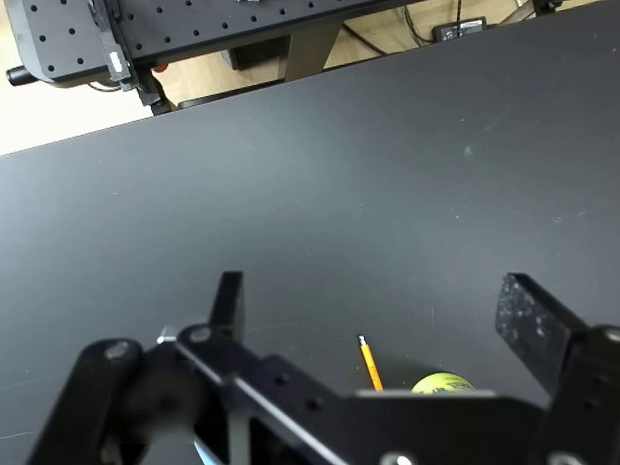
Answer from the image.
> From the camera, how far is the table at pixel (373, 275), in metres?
roughly 0.532 metres
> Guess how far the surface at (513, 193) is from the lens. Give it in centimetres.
roughly 54.1 centimetres
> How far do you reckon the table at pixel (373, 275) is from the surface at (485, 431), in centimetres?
roughly 44.6 centimetres
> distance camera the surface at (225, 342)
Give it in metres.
roughly 0.113 metres
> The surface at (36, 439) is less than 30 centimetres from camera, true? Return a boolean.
false
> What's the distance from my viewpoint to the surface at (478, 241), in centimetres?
roughly 54.1 centimetres
